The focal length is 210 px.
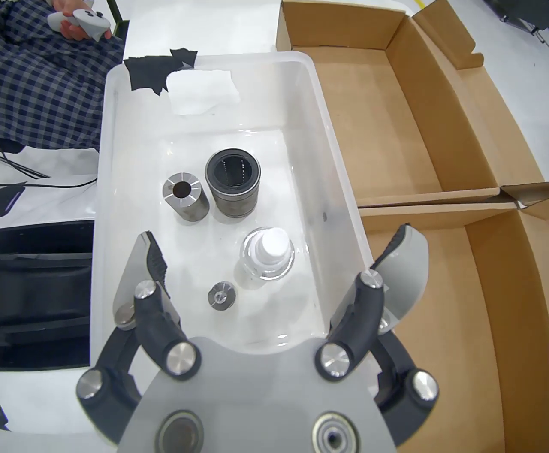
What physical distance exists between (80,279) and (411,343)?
0.683 meters

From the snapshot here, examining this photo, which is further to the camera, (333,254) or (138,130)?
(138,130)

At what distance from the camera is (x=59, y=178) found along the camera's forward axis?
473 mm

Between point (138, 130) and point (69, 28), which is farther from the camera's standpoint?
point (69, 28)

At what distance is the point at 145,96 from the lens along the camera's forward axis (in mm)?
209

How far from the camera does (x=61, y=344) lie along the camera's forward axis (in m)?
0.436

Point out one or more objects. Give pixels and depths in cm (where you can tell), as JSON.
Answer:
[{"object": "dark bore", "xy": [183, 194], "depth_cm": 21.1}, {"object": "small round metal stud", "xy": [221, 295], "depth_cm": 18.0}, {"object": "black-rimmed steel cylinder bearing", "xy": [232, 182]}, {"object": "clear rectangular plastic bin", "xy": [333, 141]}, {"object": "white cap", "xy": [269, 253]}]

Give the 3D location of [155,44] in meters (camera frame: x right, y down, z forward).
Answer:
(-0.187, -0.295, 0.325)

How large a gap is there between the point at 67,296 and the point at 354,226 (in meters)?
0.652

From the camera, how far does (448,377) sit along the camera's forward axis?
21.4cm

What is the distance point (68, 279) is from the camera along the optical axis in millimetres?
478

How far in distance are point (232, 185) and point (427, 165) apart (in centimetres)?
28.5

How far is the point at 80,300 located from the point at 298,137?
615 millimetres

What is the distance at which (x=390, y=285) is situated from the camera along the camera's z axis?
0.280 feet

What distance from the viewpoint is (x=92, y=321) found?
0.124 metres

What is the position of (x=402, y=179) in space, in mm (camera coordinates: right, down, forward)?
(190, -56, 280)

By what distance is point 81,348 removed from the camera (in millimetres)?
431

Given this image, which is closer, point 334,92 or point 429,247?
point 429,247
